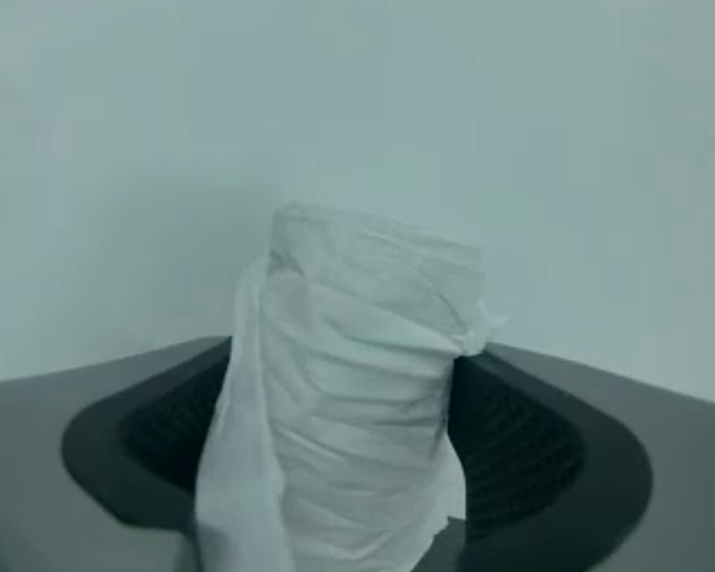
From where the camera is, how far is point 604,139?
0.245 meters

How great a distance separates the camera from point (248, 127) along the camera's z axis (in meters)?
0.285

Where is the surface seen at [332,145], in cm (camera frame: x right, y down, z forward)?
(-2.2, -12.1, 27.4)

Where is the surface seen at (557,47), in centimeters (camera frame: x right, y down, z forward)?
(20.9, -22.6, 25.1)

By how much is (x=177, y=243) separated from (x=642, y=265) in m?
0.407

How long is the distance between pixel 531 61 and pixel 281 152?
260 mm

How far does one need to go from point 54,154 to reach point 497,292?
0.522 m

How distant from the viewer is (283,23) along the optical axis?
0.942 ft

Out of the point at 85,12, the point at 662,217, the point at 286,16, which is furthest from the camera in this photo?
the point at 85,12

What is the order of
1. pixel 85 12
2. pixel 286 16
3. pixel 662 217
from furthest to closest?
pixel 85 12
pixel 286 16
pixel 662 217

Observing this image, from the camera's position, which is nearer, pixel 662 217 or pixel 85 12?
pixel 662 217

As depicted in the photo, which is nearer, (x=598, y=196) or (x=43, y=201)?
(x=598, y=196)

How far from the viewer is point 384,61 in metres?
0.272

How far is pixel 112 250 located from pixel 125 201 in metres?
0.052

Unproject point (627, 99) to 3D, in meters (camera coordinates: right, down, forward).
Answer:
(0.269, -0.163, 0.242)

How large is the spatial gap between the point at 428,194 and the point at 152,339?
274 millimetres

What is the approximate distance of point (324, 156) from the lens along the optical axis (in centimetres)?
27.5

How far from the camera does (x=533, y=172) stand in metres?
0.253

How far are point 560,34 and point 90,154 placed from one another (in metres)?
0.546

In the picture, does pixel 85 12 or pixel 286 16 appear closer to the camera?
pixel 286 16

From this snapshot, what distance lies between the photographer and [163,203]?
0.291 meters

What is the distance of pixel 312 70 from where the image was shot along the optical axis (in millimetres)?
280

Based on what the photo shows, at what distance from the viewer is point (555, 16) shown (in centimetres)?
25.2
